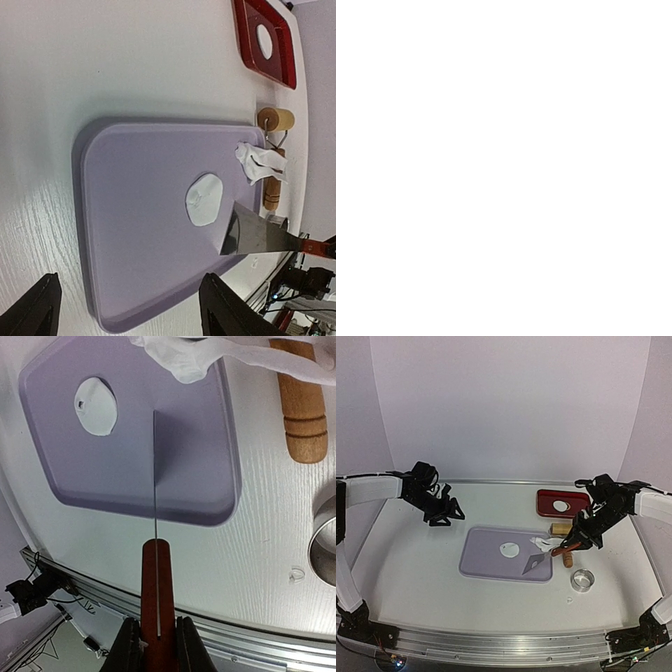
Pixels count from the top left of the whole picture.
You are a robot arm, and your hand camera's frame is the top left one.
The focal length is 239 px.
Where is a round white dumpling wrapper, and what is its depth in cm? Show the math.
Position in the image: (204, 200)
Edges: (197, 226), (208, 172)
Apparent span = √((208 - 197)² + (226 - 172)²) = 55 px
Physical span ≈ 6.8 cm
Distance from the camera = focal length × physical span / apparent span = 239 × 6.8 / 55 = 29.5 cm
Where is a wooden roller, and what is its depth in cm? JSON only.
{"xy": [276, 119], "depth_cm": 32.6}
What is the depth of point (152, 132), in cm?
22.6
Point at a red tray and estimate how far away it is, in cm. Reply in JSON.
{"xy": [284, 70], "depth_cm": 42.2}
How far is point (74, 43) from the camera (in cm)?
17.4
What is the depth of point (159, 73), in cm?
22.7
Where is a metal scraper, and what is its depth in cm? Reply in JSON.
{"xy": [258, 234], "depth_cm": 31.0}
